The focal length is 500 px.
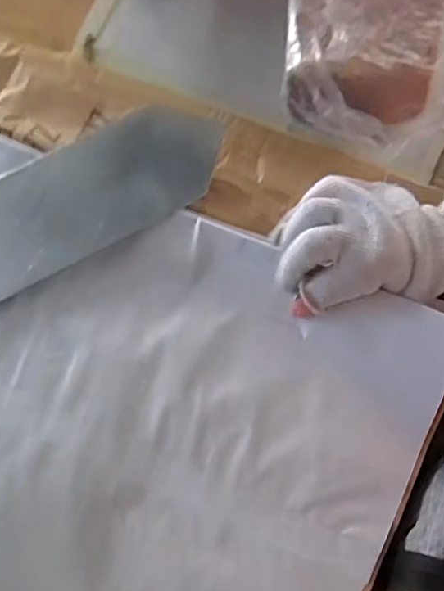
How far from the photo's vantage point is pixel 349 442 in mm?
349

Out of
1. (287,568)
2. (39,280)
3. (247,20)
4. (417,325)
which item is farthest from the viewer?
(247,20)

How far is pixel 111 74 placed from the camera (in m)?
0.519

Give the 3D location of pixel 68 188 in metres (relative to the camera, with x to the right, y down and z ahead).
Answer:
(-0.124, -0.077, 0.458)

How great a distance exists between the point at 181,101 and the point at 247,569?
1.300ft

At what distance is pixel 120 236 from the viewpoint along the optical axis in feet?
1.440

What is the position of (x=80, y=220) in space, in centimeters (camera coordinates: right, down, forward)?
(-11.3, -5.1, 44.7)

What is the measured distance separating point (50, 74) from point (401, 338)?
1.268ft

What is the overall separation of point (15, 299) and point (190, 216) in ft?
0.498

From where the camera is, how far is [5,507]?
348mm

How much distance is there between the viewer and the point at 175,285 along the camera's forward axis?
1.368 feet

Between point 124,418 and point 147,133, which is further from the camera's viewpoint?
point 147,133

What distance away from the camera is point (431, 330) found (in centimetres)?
34.4

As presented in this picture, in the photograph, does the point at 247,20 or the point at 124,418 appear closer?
the point at 124,418

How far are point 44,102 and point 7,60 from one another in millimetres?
54

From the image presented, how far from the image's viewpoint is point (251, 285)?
414mm

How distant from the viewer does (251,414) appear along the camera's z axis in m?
0.368

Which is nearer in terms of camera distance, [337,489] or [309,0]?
[337,489]

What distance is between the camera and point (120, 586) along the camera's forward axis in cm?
32.0

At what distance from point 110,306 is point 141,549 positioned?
188mm

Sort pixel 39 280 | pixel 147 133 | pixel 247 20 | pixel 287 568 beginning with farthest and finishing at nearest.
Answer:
pixel 247 20
pixel 147 133
pixel 39 280
pixel 287 568

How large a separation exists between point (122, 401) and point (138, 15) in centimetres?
36.7

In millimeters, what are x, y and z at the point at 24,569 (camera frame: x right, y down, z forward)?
(-142, 197, 330)
